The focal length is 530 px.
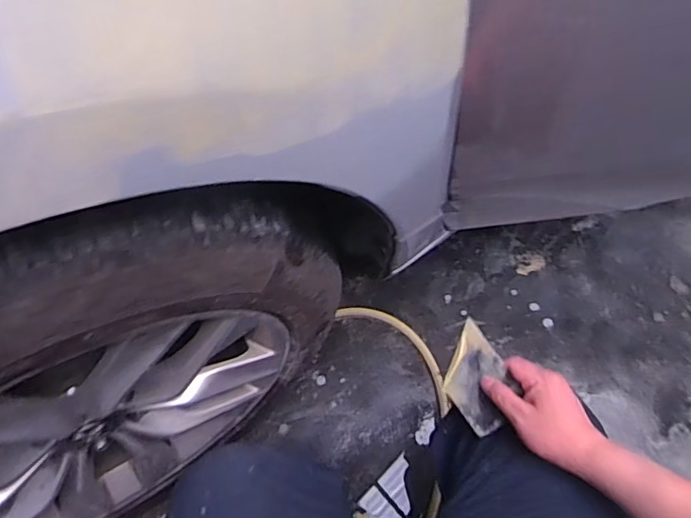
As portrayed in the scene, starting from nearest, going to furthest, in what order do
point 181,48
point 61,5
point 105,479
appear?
point 61,5 < point 181,48 < point 105,479

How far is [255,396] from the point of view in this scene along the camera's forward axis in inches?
29.35

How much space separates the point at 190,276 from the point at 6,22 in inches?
8.84

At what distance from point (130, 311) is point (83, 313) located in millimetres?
32

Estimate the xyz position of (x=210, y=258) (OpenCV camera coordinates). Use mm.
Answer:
(-105, 0, 411)

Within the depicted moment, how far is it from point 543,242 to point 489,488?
60.2 centimetres

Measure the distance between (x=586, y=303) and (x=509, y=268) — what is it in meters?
0.152

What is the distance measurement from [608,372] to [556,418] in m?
0.503

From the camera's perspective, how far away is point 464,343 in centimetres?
56.9

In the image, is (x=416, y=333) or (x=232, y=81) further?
(x=416, y=333)

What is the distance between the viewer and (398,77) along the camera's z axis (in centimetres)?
35.4

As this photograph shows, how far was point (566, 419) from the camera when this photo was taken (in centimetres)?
50.5

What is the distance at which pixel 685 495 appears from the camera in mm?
443

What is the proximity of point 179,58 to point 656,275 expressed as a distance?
1.007m

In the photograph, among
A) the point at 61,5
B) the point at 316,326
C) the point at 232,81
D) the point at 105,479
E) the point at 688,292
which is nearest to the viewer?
the point at 61,5

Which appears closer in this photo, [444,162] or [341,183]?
[341,183]

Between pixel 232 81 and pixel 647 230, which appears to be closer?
pixel 232 81

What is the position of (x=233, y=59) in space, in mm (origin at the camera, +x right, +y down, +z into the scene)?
(-58, -103, 274)

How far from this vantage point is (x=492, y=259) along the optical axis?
1010 millimetres

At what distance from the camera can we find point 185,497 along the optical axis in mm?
572

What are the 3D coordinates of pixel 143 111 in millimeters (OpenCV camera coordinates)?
(-98, -71, 257)

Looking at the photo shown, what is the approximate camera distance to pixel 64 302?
34.4 centimetres

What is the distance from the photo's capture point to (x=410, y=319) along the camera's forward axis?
3.190ft
